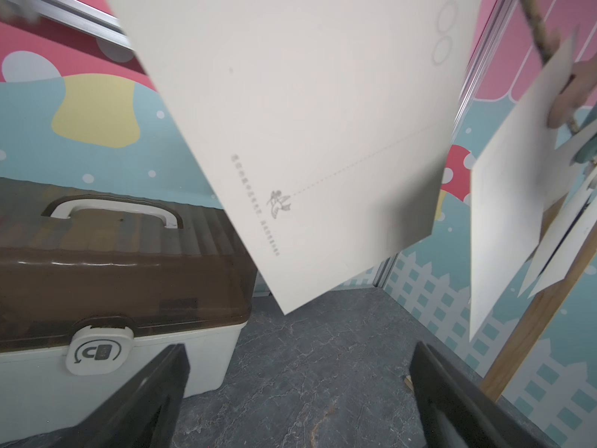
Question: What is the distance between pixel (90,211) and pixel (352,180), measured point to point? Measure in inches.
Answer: 12.5 inches

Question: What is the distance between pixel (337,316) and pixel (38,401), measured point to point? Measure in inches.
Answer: 21.9 inches

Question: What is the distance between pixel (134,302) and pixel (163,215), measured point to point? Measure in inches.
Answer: 4.9 inches

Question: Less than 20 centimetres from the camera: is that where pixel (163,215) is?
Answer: no

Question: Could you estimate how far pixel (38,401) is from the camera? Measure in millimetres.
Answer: 244 millimetres

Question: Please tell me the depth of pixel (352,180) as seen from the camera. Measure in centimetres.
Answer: 11.9 centimetres

